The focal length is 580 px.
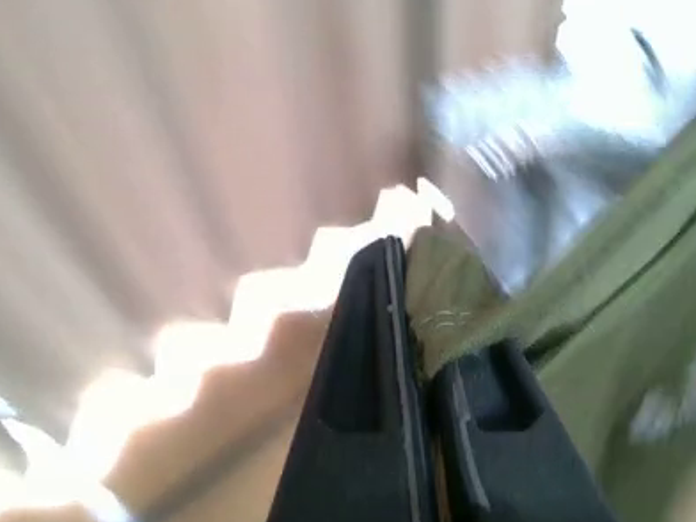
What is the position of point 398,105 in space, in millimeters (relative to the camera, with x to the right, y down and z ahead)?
(94, -292, 1093)

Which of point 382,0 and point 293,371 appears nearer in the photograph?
point 382,0

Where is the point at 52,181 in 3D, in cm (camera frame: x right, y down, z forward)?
(-38.3, -10.3, 75.8)

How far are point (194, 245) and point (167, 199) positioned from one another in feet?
0.349

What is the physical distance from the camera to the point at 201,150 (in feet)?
2.883

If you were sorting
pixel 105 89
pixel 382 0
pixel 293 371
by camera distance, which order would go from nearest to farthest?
pixel 105 89
pixel 382 0
pixel 293 371

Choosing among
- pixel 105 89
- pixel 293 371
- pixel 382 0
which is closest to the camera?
pixel 105 89

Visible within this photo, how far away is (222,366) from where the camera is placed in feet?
3.681

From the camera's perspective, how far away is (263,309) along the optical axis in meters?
1.167

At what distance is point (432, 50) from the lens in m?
1.069

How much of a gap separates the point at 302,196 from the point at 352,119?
16.2cm

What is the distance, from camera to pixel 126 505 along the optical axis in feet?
3.161

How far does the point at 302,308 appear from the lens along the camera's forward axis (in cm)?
119.3

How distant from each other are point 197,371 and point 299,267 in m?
0.282

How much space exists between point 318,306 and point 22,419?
0.562m

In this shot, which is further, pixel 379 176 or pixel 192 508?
pixel 379 176

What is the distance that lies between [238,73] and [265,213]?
262 mm

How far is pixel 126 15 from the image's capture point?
703 millimetres

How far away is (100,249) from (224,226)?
20.7cm

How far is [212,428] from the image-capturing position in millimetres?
1041

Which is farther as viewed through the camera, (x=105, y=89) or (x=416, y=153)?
(x=416, y=153)

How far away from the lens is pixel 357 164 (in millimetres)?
1108

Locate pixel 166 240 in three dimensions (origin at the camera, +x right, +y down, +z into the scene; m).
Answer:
(-0.286, -0.032, 0.915)
